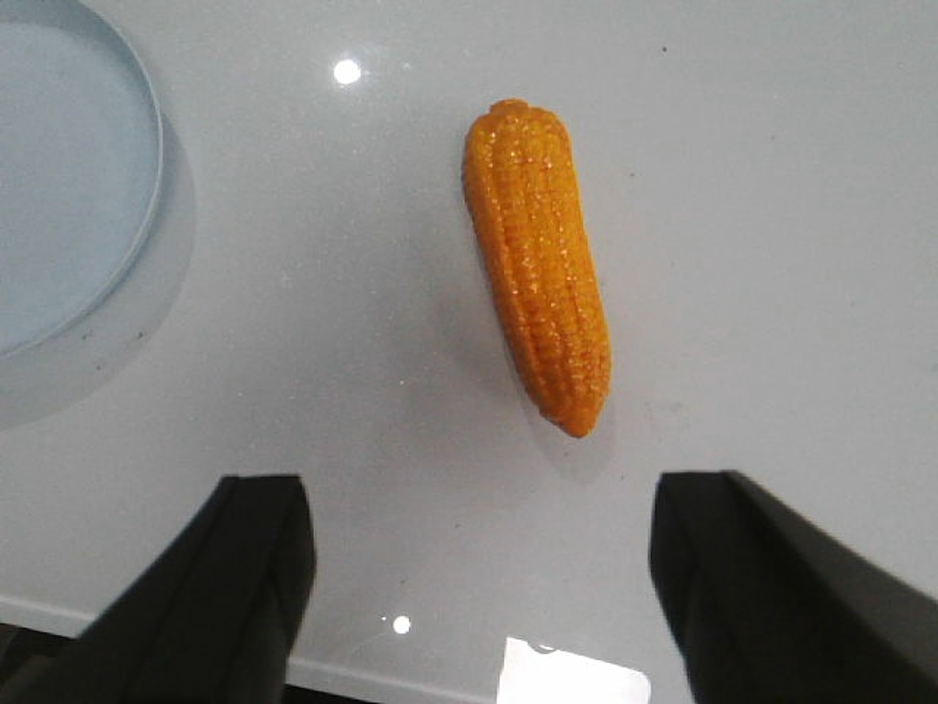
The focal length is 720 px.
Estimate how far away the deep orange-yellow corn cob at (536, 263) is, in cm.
29.0
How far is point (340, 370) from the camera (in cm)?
30.9
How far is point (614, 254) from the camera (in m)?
0.320
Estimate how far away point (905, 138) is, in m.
0.332
